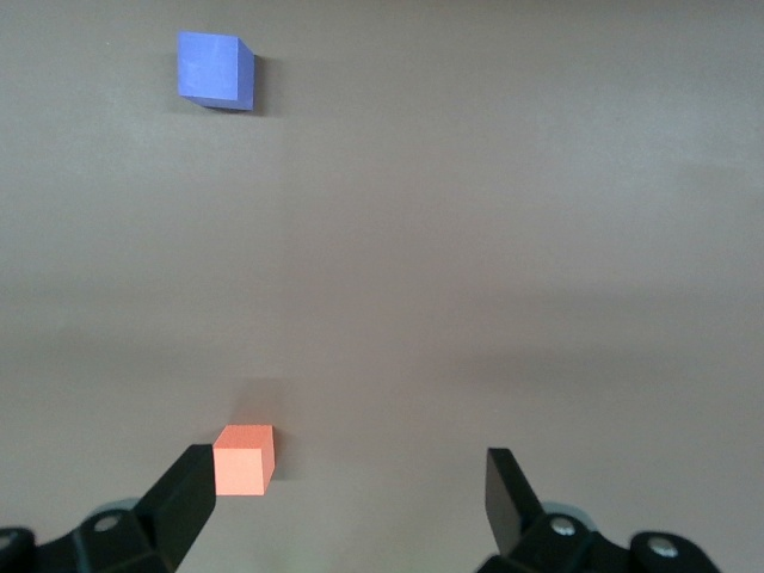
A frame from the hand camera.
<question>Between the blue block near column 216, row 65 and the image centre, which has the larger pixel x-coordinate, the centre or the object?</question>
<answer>the centre</answer>
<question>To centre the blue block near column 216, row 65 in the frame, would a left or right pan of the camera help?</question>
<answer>left</answer>
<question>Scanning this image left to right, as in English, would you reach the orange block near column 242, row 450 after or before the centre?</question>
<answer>before</answer>
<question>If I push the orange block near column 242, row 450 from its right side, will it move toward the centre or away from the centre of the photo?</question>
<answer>away from the centre</answer>
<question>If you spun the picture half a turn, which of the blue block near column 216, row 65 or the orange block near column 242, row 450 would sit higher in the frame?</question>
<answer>the orange block</answer>
